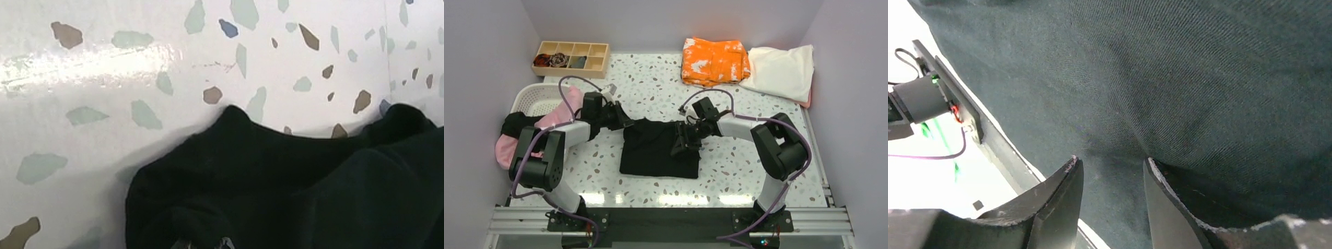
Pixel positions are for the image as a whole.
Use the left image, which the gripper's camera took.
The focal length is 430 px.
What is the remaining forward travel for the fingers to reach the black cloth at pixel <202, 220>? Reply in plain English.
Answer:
To be level with the black cloth at pixel <202, 220>, the gripper must still advance 1.3 cm.
